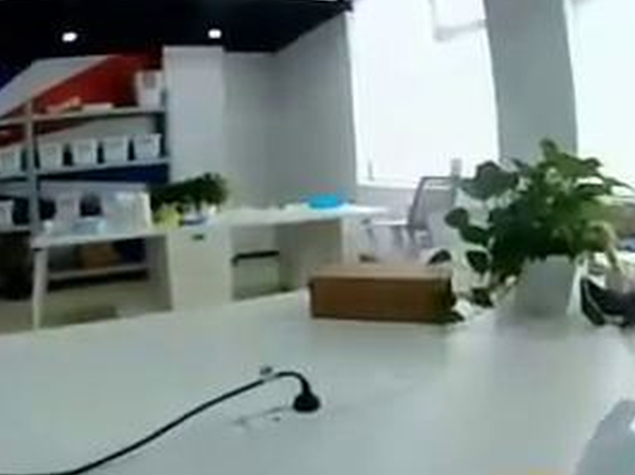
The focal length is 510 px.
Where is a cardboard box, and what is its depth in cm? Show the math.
Pixel: (395, 294)
Edges: (311, 293), (452, 293)
Size in pixels = 452 − 311 = 141 px
Real size ≈ 28.3 cm
Distance from the camera = focal length × real size ÷ size in pixels = 510 × 28.3 ÷ 141 = 102.4 cm
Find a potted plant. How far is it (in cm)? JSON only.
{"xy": [543, 213], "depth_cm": 87.5}
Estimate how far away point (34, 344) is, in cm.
97.3
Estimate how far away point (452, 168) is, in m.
3.48
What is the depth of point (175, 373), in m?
0.80
